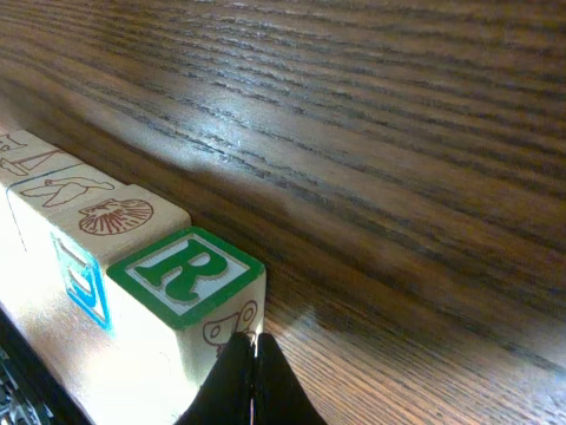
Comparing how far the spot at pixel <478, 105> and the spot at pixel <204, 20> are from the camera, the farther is the spot at pixel <204, 20>.
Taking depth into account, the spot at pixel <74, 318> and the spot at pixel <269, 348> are 21.3 cm apart.
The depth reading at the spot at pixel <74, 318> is 24.2 cm.
